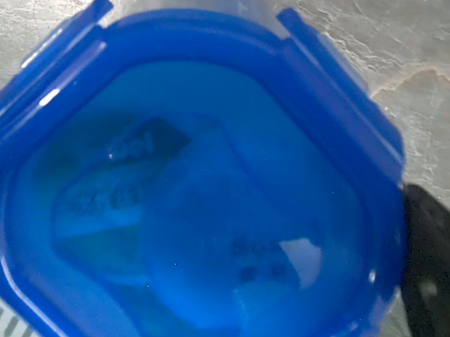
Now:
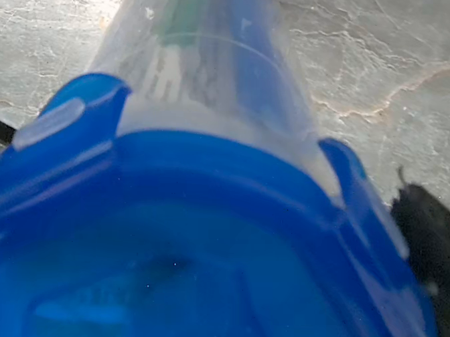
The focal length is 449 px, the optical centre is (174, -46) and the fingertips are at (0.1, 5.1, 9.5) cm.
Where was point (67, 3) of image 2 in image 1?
[64, 3]
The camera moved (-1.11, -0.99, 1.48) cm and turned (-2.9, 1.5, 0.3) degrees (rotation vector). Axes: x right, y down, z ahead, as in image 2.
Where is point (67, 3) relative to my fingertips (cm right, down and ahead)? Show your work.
Match in image 1: (64, 3)
Lens distortion: small
With the camera's turn undone = (64, 3) rotated by (2.9, -1.5, -0.3) degrees = (52, -19)
Shift in y = -19 - 3 = -22 px
Pixels from centre = -19 - (-46) = 27 px
Depth = (focal length * move down - pixels from centre * move ahead) / shift = (449 * (-0.99) - 27 * 1.48) / (-22) = (-444.51 - 39.96) / (-22) = -484.47 / (-22) = 22.0 cm
Right of the camera ≈ -5.2 cm
Down from the camera ≈ 2.2 cm
From the fingertips = (right, down, depth) - fingertips = (-5.2, 2.2, 22.0) - (0.1, 5.1, 9.5) = (-5.3, -2.9, 12.5) cm
Between the fingers? no
